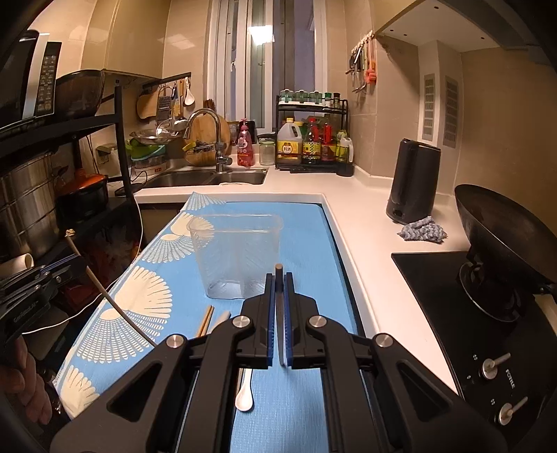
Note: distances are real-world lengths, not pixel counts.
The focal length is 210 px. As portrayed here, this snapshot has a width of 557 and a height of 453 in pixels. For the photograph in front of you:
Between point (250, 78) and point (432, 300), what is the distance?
4.814ft

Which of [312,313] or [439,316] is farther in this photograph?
[439,316]

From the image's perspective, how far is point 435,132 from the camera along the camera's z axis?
0.606 metres

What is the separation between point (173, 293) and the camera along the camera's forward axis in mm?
389

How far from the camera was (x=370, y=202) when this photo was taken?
0.712 metres

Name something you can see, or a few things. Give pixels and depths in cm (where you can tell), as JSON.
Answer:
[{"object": "dark kettle", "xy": [412, 181], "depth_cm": 48.8}, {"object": "cloth", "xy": [422, 229], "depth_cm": 47.4}, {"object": "black wok", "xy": [501, 227]}, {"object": "sink", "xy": [208, 177]}, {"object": "clear plastic container", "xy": [240, 254]}, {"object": "bottle rack", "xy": [313, 143], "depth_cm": 106.6}]

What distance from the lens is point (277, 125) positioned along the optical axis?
1.087 meters

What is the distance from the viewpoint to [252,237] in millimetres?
331

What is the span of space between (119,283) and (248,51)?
145.7 cm

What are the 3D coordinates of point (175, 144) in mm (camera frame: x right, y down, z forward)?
(-662, -540, 1184)

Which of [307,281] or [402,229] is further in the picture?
[402,229]

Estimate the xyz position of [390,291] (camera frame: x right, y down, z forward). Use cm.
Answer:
(19.6, 11.0, 32.7)

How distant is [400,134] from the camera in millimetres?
737

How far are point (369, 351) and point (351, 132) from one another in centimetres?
118.8

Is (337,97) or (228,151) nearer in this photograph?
(337,97)

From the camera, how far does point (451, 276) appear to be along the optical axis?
335 mm

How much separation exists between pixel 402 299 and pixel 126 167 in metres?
1.014

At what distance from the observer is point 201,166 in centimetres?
125.1
